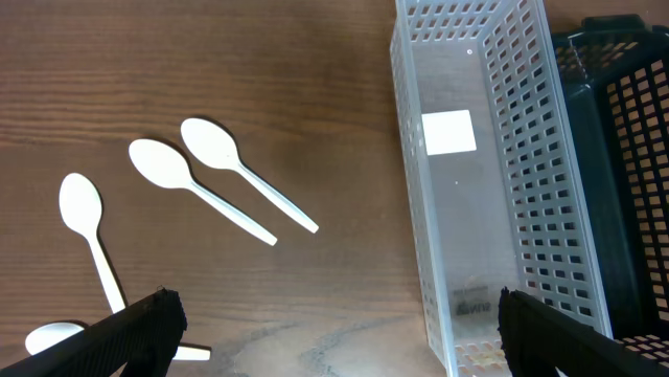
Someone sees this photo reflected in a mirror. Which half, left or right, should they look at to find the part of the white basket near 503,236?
left

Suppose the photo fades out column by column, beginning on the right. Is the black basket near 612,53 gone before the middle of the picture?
yes

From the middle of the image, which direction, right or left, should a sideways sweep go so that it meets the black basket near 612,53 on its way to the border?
right

